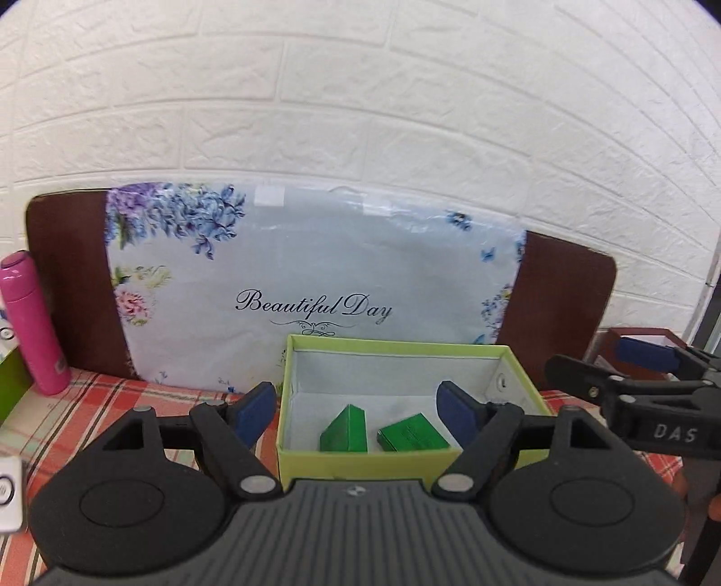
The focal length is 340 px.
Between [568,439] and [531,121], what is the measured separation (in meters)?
0.386

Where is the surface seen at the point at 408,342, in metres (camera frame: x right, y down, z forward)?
(0.062, 0.044, 0.391)

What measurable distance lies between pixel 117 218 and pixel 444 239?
1.185ft

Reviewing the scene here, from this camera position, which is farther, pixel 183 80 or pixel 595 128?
pixel 595 128

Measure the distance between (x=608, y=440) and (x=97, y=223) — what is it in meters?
0.444

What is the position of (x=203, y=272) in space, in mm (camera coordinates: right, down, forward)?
(-162, -35, 330)

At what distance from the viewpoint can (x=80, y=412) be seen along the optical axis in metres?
0.301

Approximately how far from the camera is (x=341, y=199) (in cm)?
32.3

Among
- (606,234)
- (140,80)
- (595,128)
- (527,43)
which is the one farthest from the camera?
(606,234)

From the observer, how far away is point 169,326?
35.3 centimetres

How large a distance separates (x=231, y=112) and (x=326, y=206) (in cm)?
14.3

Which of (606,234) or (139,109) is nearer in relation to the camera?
(139,109)

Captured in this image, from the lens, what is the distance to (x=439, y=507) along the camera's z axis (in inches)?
2.08

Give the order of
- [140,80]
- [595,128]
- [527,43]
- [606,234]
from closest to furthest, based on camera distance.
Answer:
[140,80] < [527,43] < [595,128] < [606,234]

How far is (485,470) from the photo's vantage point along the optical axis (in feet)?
0.208

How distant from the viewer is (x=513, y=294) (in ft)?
1.293

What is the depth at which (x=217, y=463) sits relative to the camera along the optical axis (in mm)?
66

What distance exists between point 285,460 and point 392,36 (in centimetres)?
41.1

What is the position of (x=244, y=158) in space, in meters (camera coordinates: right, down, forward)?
(-0.114, -0.150, 0.307)

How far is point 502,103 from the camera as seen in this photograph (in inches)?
11.96

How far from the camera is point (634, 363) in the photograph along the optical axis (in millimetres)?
402

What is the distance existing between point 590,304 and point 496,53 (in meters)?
0.379

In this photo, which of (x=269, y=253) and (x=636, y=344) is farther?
(x=636, y=344)
